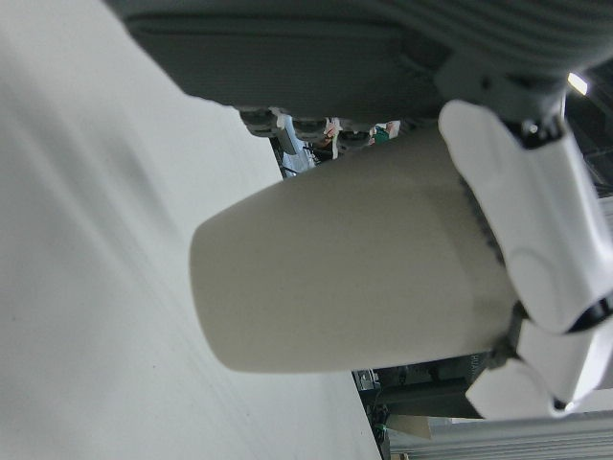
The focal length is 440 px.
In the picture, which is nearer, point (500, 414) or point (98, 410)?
point (500, 414)

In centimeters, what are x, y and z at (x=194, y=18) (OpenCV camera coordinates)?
(-2.1, -3.9, 8.3)

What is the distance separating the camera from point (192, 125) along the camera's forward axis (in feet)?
1.303

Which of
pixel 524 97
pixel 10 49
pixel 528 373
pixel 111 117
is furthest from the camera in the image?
pixel 111 117

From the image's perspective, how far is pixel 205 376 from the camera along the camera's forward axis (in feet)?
1.124

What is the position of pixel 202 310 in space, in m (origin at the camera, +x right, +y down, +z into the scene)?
(-0.033, 0.025, 0.137)

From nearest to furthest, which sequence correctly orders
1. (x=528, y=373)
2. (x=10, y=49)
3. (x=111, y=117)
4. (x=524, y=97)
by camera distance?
(x=524, y=97) → (x=528, y=373) → (x=10, y=49) → (x=111, y=117)

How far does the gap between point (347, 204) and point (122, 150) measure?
21.8cm

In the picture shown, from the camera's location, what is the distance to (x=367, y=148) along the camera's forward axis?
0.133m

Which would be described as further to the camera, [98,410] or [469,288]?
[98,410]

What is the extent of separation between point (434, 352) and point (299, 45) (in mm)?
84

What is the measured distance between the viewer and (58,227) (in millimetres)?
224

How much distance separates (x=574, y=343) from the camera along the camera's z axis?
8.5 centimetres

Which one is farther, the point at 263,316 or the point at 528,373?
the point at 263,316

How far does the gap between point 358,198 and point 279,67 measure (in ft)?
0.142

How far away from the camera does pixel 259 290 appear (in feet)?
0.417

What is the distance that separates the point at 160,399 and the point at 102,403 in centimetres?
5.4

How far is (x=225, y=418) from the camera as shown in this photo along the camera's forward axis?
364 millimetres

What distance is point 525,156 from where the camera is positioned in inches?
2.94

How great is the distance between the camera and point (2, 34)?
0.210 meters

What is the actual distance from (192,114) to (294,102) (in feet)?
1.070

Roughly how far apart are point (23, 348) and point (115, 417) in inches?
2.83

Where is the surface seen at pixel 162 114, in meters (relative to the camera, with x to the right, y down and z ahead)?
(-0.114, -0.089, 0.348)
